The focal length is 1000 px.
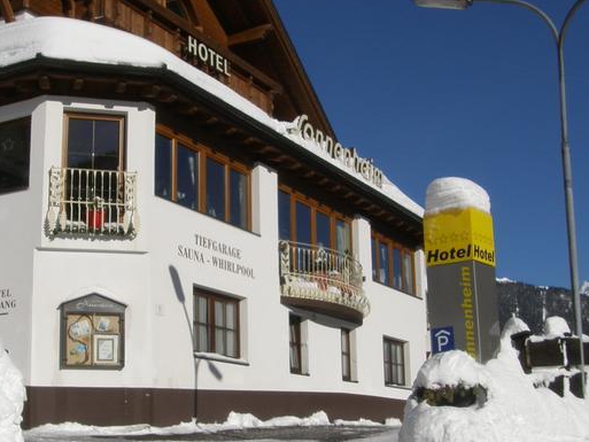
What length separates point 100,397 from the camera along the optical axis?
1854 cm

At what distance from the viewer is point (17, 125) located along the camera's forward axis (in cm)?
2023

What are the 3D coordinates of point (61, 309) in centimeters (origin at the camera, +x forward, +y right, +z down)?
(1883, -442, 168)

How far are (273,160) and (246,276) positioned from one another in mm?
3276

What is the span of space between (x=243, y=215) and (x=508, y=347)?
1360 cm

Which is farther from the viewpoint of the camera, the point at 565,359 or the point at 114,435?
the point at 114,435

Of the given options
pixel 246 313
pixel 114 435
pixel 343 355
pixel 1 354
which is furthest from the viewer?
pixel 343 355

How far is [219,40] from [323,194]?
16.9ft

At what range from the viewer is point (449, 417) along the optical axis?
912 centimetres

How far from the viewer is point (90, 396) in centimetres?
1847

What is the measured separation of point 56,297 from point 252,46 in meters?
12.2

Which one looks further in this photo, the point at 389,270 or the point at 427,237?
the point at 389,270

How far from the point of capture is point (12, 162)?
20.2 m

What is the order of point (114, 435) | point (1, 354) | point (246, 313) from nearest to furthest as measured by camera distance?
1. point (1, 354)
2. point (114, 435)
3. point (246, 313)

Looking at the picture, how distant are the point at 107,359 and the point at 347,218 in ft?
38.5

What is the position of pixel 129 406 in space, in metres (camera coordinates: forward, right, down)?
(18.73, -3.12, 3.51)

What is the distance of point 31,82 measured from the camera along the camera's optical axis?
19.6 m

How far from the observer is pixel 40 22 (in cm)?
1999

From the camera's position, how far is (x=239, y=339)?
74.3 ft

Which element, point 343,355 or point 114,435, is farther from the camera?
point 343,355

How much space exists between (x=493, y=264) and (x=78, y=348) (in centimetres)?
941

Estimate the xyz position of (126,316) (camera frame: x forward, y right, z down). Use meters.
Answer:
(19.21, -3.24, 1.84)

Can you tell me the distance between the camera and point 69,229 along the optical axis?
19.1 meters
